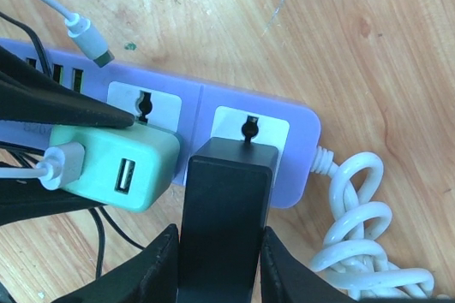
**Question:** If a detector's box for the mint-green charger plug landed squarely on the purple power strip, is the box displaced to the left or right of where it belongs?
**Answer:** Right.

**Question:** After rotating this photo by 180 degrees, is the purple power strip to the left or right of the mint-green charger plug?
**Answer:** Left.

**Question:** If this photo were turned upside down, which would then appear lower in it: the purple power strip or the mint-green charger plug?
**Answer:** The purple power strip.

